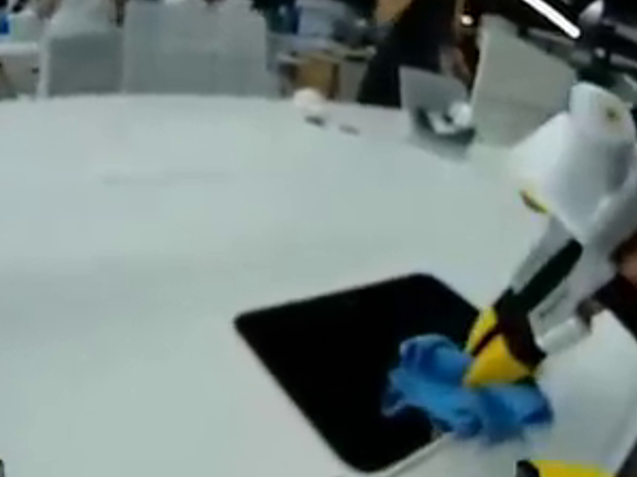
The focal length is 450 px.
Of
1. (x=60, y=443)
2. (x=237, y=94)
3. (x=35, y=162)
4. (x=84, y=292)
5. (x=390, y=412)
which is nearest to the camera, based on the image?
(x=60, y=443)

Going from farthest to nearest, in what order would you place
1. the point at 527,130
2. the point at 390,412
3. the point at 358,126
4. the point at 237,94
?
1. the point at 527,130
2. the point at 237,94
3. the point at 358,126
4. the point at 390,412

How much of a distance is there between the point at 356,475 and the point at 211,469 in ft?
0.258

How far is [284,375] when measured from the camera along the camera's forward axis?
284 millimetres

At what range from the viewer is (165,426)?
22.8 centimetres

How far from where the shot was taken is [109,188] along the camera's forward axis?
50.2cm

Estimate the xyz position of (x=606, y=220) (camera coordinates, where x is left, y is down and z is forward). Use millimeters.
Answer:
(-153, -12, 205)

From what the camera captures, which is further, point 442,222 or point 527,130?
point 527,130

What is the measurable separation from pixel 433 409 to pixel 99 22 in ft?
6.416

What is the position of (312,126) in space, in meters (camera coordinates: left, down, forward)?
(0.010, -0.256, 1.019)

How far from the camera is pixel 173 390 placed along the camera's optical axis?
25.4 centimetres

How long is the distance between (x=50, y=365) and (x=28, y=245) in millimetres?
166

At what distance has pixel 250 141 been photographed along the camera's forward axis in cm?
79.8

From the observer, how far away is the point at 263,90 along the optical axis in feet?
4.175

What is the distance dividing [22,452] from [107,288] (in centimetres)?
16.6

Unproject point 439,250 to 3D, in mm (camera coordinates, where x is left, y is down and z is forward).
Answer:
(-146, 13, 529)

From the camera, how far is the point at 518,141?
4.704ft

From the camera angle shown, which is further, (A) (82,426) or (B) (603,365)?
(B) (603,365)

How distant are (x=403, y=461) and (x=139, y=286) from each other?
23.8 cm

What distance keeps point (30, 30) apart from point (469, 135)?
3667mm

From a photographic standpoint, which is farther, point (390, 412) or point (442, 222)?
point (442, 222)

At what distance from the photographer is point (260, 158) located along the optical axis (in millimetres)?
708

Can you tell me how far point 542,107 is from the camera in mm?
1420
